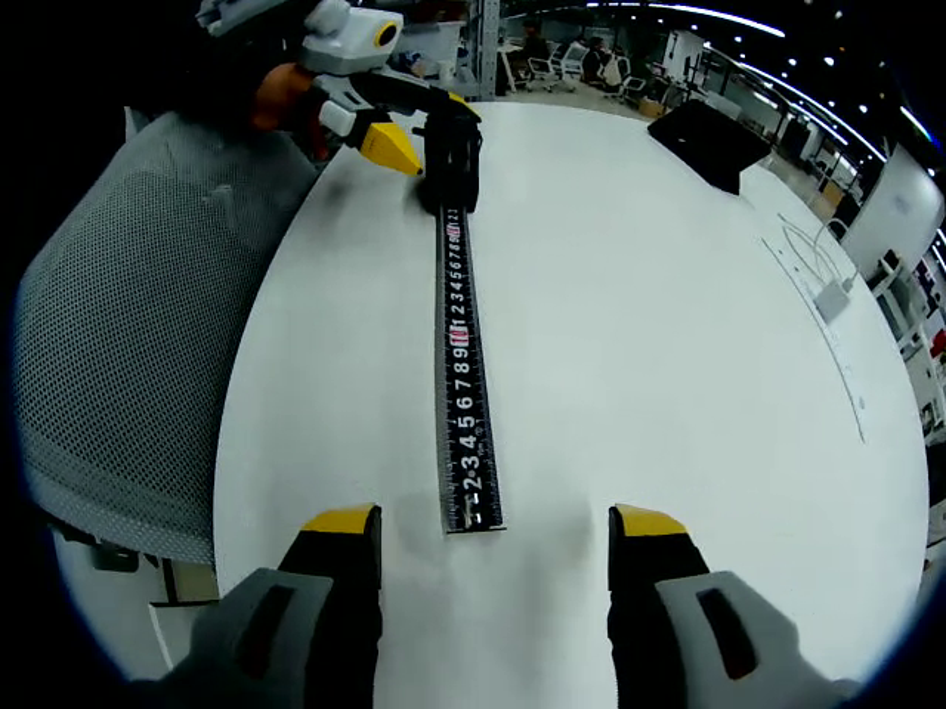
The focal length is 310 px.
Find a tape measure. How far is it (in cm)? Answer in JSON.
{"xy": [464, 436], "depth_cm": 14.3}
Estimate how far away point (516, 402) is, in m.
0.17
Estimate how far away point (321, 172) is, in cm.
32.2
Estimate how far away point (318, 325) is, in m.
0.19
